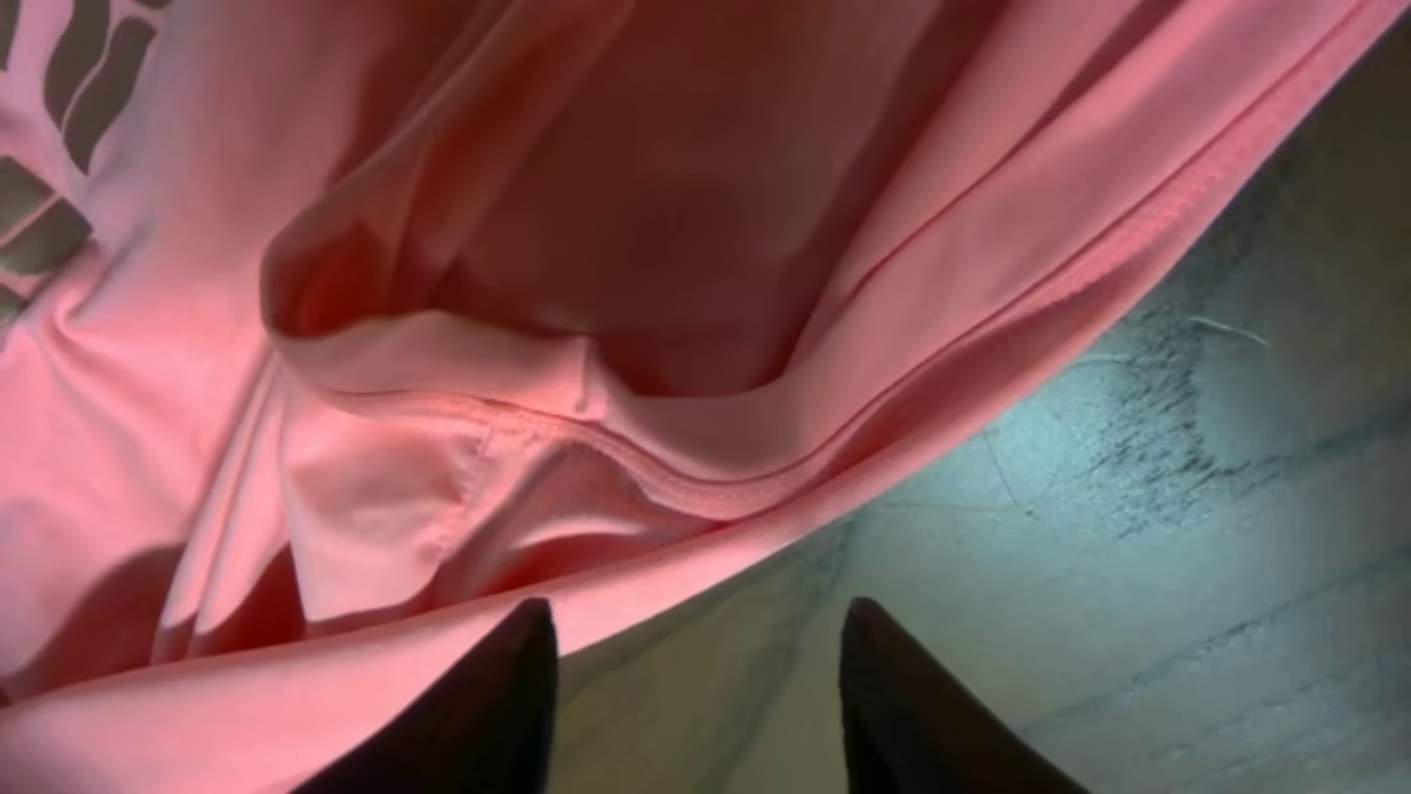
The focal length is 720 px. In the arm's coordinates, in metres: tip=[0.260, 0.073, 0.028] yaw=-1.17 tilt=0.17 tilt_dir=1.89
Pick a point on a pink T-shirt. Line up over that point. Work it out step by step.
Pink T-shirt: at (516, 290)
Going straight down, the gripper lands at: (722, 555)
Offset right in the image: about -0.037 m
Offset up in the image: about 0.038 m
Image right, in the arm's axes = (cos(yaw), sin(yaw)) = (cos(-1.17), sin(-1.17)) = (0.390, -0.921)
Image up, in the arm's axes = (-sin(yaw), cos(yaw)) = (0.921, 0.390)
Move = offset right * image right + offset up * image up = -0.037 * (0.390, -0.921) + 0.038 * (0.921, 0.390) = (0.021, 0.049) m
Target = tip + move = (0.260, 0.073) + (0.021, 0.049) = (0.281, 0.122) m
Length of the move = sqrt(0.021^2 + 0.049^2) = 0.053 m
Already lined up (within 0.02 m)? 0.053 >= 0.02, so no
